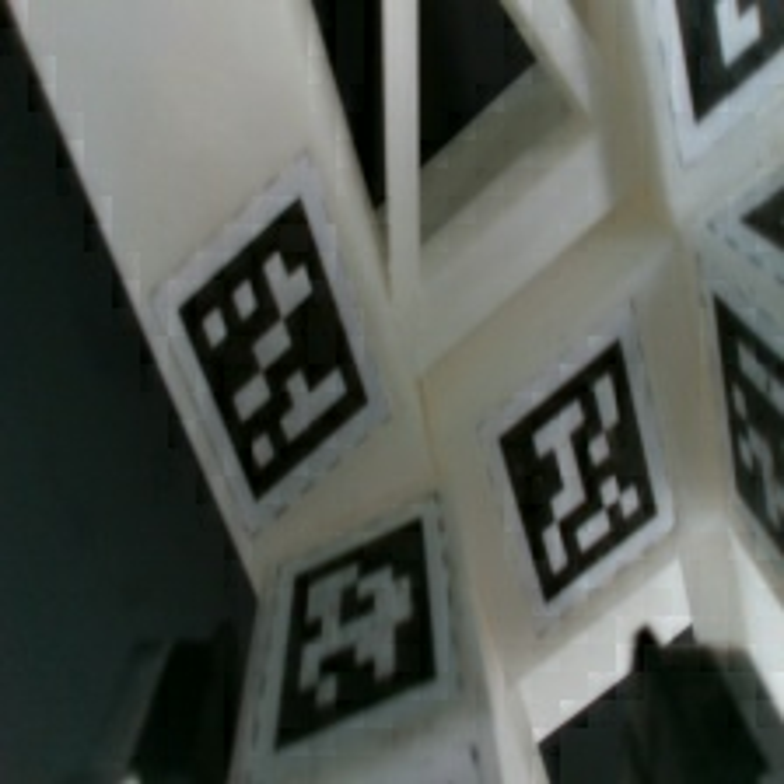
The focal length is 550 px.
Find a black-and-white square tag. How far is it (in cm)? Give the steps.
Location: (264, 330)
Edge pixels: (192, 377), (356, 316)
Size in the image = sqrt((356 - 192)^2 + (377 - 316)^2) = 175 px
Physical size: about 2.4 cm
Depth = focal length * physical size / size in the image = 550 * 2.4 / 175 = 7.5 cm
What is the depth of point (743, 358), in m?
0.074
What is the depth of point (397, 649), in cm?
6.8
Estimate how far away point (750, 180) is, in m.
0.078
